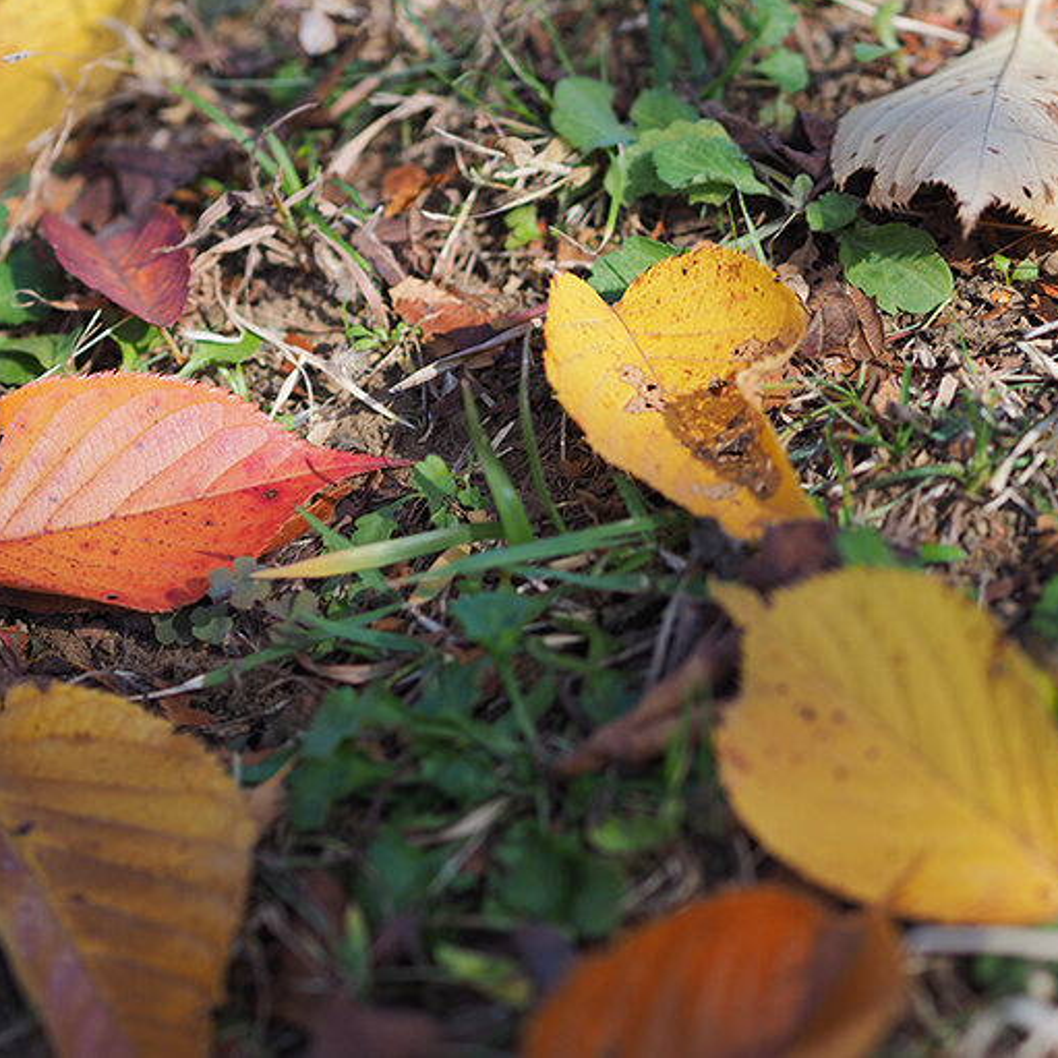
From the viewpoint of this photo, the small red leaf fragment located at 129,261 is 35.4 cm away.
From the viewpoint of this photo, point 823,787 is 23.7 cm away.
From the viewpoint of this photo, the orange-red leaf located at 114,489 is 30.4 cm away.
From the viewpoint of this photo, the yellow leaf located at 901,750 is 23.8 cm away.
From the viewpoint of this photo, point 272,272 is 36.9 cm away.
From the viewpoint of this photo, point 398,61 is 39.4 cm away.
